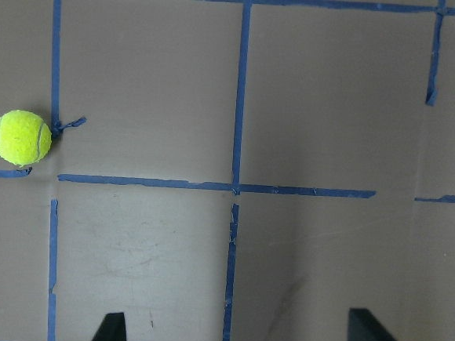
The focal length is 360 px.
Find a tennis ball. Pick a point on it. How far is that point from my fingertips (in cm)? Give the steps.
Where the fingertips would meet: pixel (234, 319), depth ≈ 16.0 cm
Tennis ball: pixel (20, 135), depth ≈ 41.6 cm
Forward = object depth - fingertip depth = 41.6 - 16.0 = 25.6 cm
Right of the fingertips ≈ -22.5 cm
Down from the fingertips ≈ -12.0 cm
Straight-line distance = √(forward² + right² + down²) = √(25.6² + (-22.5)² + (-12.0)²) = 36.1 cm
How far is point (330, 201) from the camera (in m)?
0.480
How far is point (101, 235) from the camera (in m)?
0.486
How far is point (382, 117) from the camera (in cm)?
46.9
